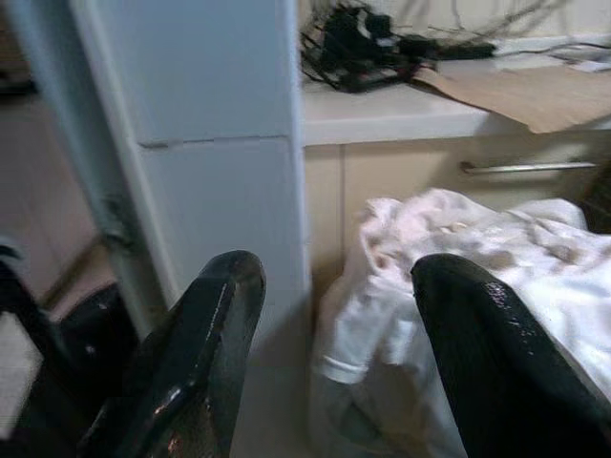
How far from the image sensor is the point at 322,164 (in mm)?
591

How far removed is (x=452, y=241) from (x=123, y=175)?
29.3 cm

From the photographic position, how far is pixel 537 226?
0.42 metres

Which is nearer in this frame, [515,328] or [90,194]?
[515,328]

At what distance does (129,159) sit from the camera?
1.030ft

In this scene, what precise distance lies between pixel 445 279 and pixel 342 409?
1.080ft

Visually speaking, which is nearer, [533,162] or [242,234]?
[242,234]

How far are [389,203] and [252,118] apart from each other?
0.21 meters

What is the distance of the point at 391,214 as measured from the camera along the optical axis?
0.45 meters

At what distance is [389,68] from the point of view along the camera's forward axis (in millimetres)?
746

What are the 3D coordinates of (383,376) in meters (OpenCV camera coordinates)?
(0.059, 0.116, 0.309)

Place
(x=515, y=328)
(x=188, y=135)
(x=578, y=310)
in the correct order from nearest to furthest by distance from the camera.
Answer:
(x=515, y=328), (x=578, y=310), (x=188, y=135)

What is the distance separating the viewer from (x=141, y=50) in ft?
0.92

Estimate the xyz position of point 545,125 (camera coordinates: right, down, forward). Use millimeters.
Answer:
(325, -144, 530)

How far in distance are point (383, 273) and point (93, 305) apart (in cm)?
64.8

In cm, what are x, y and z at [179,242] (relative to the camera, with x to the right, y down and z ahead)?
(-12.3, 1.2, 37.4)

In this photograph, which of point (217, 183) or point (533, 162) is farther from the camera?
point (533, 162)

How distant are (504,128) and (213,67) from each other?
1.515 ft

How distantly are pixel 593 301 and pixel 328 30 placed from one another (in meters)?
0.75

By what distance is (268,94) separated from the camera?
0.31 metres

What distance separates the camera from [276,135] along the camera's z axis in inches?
12.92

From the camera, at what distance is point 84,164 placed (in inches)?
12.65

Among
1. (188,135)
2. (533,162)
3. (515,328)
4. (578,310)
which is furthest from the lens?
(533,162)
